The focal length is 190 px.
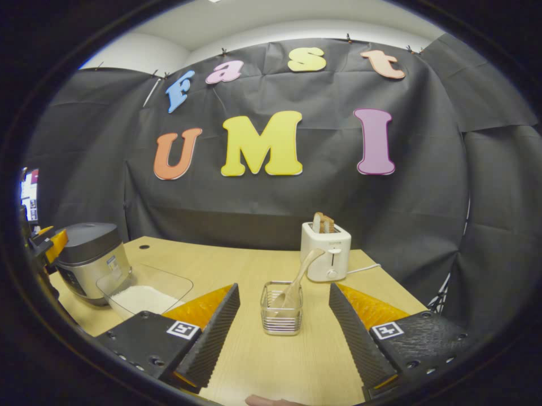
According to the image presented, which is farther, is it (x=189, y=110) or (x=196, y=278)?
(x=189, y=110)

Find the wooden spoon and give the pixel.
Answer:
[299, 276]

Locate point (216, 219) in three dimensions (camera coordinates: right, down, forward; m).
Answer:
(-0.245, 0.080, 0.809)

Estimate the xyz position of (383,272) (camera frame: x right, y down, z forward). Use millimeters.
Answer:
(374, 254, 494)

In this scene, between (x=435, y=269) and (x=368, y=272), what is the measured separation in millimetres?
390

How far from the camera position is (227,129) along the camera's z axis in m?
0.780

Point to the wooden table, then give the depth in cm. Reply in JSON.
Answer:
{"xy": [240, 265], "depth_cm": 62.2}

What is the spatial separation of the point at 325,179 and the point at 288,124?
29.6 cm

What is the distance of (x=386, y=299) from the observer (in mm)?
340

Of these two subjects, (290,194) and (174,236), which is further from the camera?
(174,236)

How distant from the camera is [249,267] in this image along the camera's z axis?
60.3cm

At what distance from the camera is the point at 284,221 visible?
29.00 inches

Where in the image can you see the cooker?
[87, 262]

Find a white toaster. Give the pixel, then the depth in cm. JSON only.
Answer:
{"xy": [329, 255], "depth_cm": 46.3}

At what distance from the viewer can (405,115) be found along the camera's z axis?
1.785 feet

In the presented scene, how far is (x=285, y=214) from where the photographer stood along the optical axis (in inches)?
28.66

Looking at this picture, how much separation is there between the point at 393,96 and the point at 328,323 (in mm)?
949

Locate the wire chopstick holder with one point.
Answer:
(281, 316)

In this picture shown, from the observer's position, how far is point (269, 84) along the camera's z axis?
732 mm

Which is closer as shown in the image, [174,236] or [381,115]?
[381,115]

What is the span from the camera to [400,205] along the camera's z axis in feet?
1.984

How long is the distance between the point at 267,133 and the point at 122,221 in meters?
1.088
